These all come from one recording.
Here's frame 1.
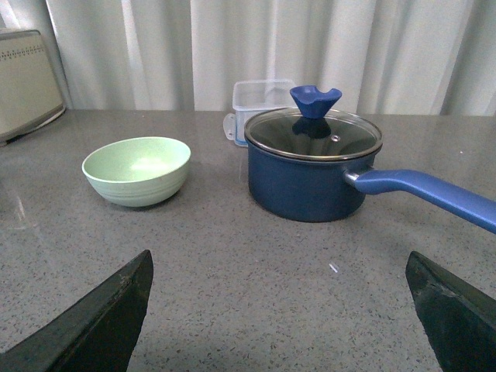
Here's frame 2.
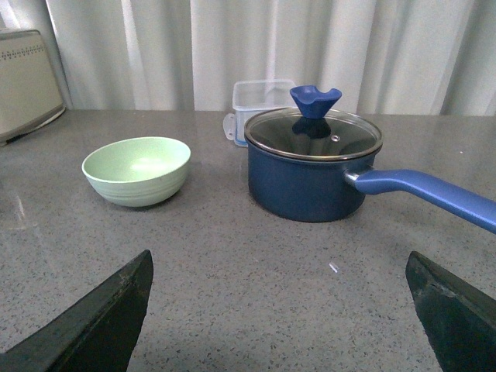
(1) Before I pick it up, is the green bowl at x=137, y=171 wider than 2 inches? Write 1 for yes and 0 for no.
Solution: 1
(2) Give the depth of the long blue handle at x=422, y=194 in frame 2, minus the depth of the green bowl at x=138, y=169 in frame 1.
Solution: -7.5 inches
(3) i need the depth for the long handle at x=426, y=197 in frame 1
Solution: 10.1 inches
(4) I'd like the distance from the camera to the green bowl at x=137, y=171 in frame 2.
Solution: 17.6 inches
